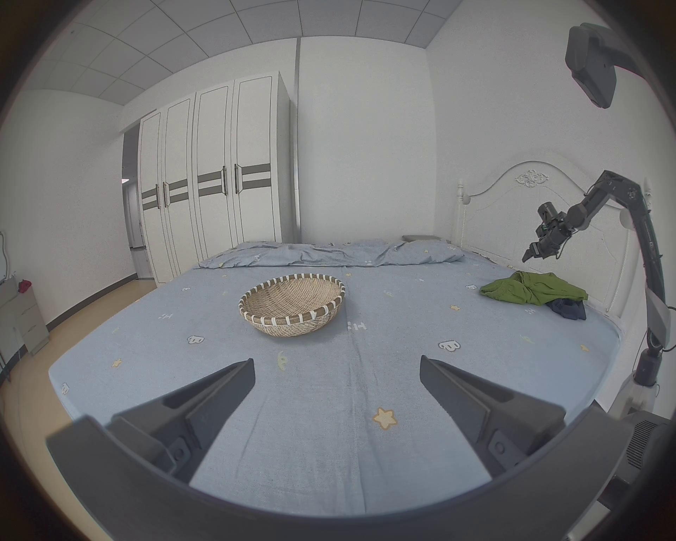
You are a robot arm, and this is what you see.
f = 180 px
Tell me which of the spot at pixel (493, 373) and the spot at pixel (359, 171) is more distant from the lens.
spot at pixel (359, 171)
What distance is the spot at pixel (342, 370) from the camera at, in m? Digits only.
0.317
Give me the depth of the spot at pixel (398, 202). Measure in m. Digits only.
1.875
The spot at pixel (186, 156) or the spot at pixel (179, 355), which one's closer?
spot at pixel (179, 355)
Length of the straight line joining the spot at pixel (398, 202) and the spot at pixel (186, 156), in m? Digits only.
2.127
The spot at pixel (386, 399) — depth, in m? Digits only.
0.254
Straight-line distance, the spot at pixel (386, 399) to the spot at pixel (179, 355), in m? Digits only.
0.444
